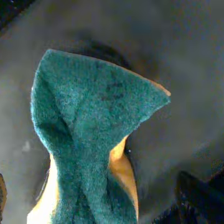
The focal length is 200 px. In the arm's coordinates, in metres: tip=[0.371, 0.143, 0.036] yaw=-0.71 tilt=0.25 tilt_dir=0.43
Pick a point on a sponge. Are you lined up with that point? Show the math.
Sponge: pixel (86, 124)
Spot straight below the gripper: (87, 168)
Offset right in the picture ~ -0.001 m
Offset up in the picture ~ 0.024 m
Picture right, in the arm's axes = (cos(yaw), sin(yaw)) = (cos(-0.71), sin(-0.71)) = (0.758, -0.652)
Picture up, in the arm's axes = (-sin(yaw), cos(yaw)) = (0.652, 0.758)
Move = offset right * picture right + offset up * picture up = -0.001 * (0.758, -0.652) + 0.024 * (0.652, 0.758) = (0.015, 0.019) m
Goal = tip + move = (0.371, 0.143) + (0.015, 0.019) = (0.386, 0.162) m
Distance to move = sqrt(0.015**2 + 0.019**2) = 0.024 m
Lined up (within 0.02 m)? 0.024 >= 0.02, so no
